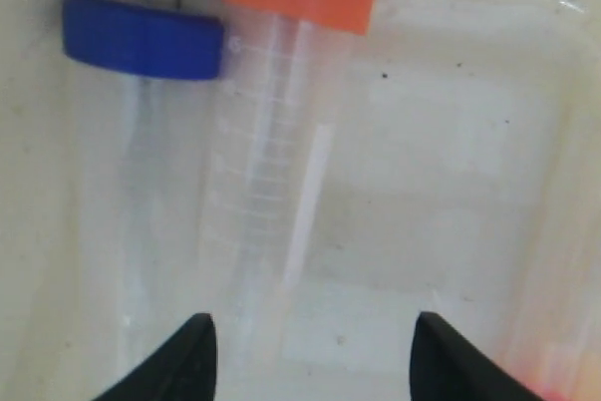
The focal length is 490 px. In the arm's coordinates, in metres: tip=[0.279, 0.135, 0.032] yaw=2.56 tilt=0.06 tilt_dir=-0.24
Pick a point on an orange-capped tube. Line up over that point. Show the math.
Orange-capped tube: pixel (264, 180)
Going straight down, the gripper lands at: (320, 286)
Gap right in the picture ≈ -0.016 m
Gap up in the picture ≈ 0.032 m
Picture right, in the arm's axes = (cos(yaw), sin(yaw)) = (cos(2.56), sin(2.56)) = (-0.836, 0.549)
Picture up, in the arm's axes = (-sin(yaw), cos(yaw)) = (-0.549, -0.836)
Move = gap right × picture right + gap up × picture up = -0.016 × (-0.836, 0.549) + 0.032 × (-0.549, -0.836) = (-0.004, -0.036) m
Goal = tip + move = (0.279, 0.135) + (-0.004, -0.036) = (0.275, 0.099) m
Length of the move = √((-0.004)² + (-0.036)²) = 0.036 m
Lined up to begin with (within 0.02 m)? 0.036 ≥ 0.02, so no
